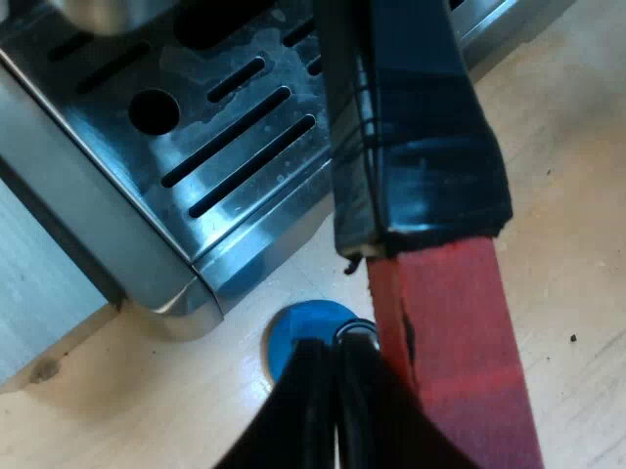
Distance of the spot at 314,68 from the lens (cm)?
about 25.3 cm
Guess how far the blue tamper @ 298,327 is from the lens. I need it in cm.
about 26.7 cm
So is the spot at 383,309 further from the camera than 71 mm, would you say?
yes
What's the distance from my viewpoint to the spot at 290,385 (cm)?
about 9.5 cm
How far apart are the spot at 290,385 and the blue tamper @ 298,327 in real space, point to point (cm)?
about 17.3 cm
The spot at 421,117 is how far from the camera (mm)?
about 91 mm
